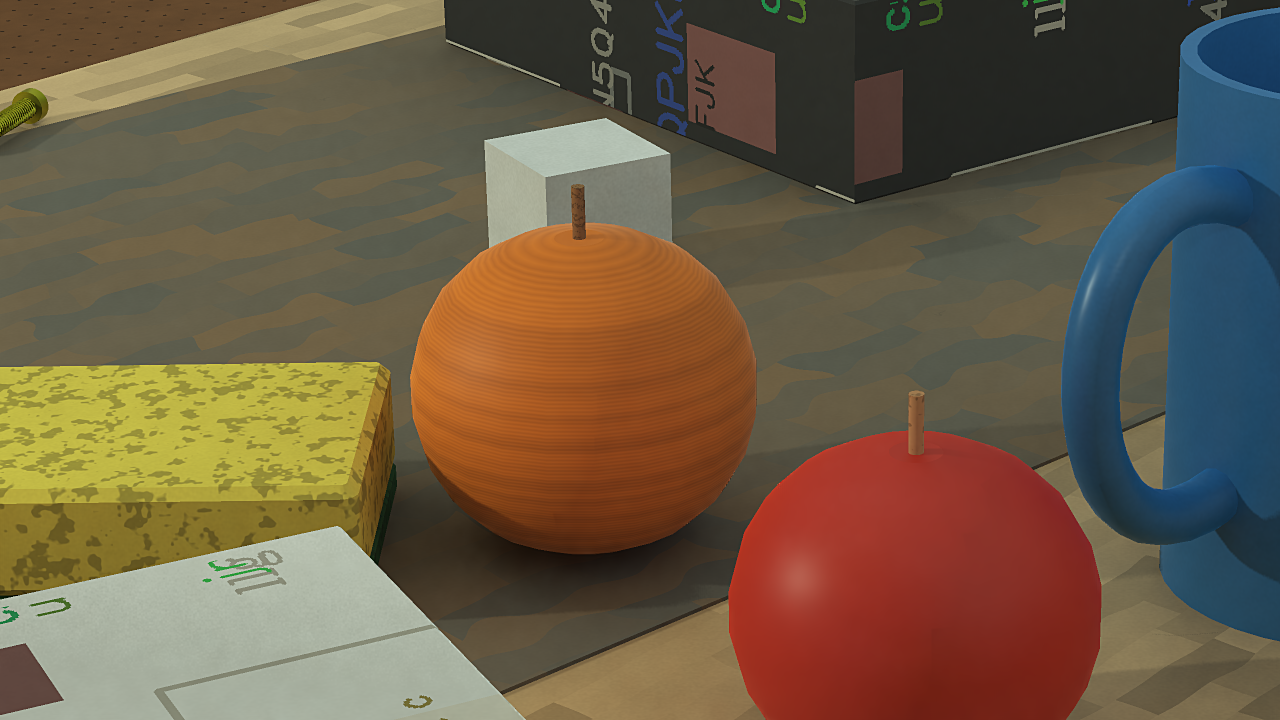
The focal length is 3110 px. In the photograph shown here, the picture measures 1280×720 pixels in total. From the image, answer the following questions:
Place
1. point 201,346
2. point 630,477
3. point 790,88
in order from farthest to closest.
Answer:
point 790,88 → point 201,346 → point 630,477

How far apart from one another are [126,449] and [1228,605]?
204mm

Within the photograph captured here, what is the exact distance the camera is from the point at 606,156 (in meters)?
0.72

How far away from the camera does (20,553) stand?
0.57 m

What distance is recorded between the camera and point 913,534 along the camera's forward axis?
1.585 ft

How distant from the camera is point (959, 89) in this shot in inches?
31.09

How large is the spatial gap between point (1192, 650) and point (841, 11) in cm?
25.7

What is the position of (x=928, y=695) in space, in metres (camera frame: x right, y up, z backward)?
(0.045, -0.052, -0.481)

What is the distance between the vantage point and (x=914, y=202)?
30.77 inches

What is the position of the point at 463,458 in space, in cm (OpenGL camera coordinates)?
(-3.2, -1.8, -57.2)

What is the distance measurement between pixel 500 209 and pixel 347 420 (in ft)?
0.50

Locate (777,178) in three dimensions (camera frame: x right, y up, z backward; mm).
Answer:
(35, 47, -802)

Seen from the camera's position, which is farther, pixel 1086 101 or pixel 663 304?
pixel 1086 101

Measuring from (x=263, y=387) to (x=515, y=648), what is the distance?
8.3 cm

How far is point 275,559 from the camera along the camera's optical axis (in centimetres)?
42.6

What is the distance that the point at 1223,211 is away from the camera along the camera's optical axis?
52.9 centimetres

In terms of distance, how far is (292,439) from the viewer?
581 millimetres

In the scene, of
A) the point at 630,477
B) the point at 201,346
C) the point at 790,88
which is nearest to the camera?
the point at 630,477

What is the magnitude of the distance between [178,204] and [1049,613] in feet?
1.20

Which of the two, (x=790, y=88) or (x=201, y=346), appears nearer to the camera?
(x=201, y=346)

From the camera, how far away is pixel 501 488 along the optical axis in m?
0.57

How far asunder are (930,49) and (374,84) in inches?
7.26

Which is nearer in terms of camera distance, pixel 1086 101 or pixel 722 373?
pixel 722 373
